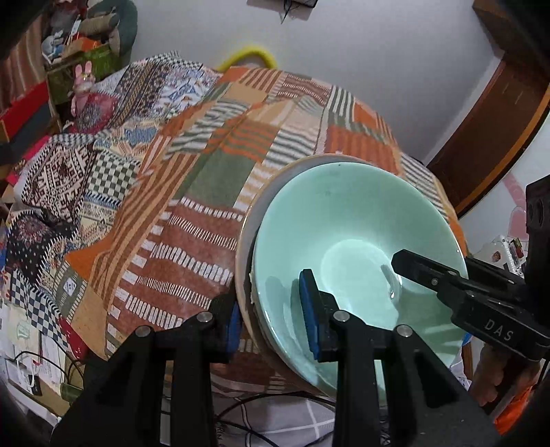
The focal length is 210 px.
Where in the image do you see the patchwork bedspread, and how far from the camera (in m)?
[206, 192], 0.268 m

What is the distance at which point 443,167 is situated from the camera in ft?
5.612

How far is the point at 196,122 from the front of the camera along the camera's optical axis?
44.4 cm

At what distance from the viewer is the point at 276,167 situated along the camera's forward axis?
326 mm

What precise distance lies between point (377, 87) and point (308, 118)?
1410mm

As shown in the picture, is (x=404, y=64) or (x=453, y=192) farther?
(x=453, y=192)

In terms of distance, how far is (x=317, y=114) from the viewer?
536mm

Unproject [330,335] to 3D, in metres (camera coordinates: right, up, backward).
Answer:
(0.020, -0.042, -0.068)

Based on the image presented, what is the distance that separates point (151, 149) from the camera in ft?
1.409

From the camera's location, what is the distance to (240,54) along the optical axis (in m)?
1.080

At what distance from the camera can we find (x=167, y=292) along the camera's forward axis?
0.604 feet

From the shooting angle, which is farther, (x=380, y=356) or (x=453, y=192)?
(x=453, y=192)

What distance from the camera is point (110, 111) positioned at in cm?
48.5

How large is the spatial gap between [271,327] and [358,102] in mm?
884

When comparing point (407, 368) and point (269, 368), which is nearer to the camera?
point (407, 368)

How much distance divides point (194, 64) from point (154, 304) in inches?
34.75

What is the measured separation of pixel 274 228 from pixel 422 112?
7.446 ft

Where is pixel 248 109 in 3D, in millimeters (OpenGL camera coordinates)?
(-68, 277, -467)
